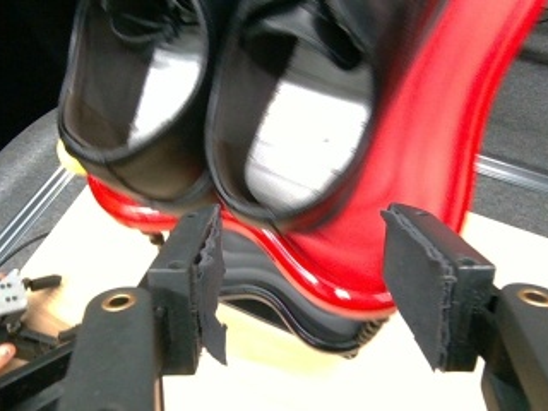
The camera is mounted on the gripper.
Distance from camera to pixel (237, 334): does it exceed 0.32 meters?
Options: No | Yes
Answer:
Yes
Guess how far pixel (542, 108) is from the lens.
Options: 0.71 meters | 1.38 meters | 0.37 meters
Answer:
1.38 meters
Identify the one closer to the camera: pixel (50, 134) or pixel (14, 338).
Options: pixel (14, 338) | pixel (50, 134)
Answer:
pixel (14, 338)
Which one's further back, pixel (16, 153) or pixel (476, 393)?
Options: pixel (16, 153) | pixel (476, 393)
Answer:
pixel (16, 153)
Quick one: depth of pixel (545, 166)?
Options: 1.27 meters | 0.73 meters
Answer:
1.27 meters
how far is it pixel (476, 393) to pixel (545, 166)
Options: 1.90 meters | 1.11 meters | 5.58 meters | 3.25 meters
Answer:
1.11 meters
